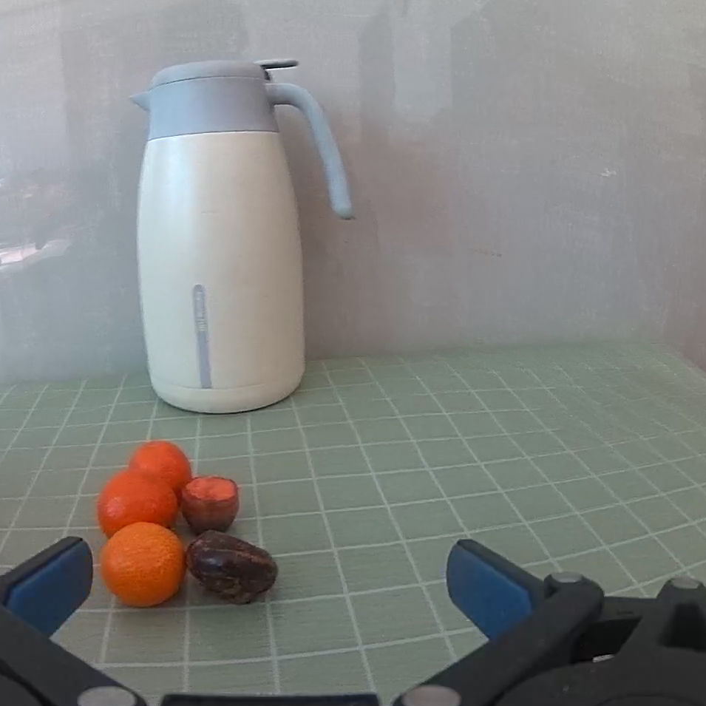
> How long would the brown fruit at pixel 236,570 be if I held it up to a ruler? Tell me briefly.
Looks like 3.9 cm.
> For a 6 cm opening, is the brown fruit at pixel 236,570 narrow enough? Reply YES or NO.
YES
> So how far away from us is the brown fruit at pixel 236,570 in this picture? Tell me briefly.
I'd say 22.1 cm.
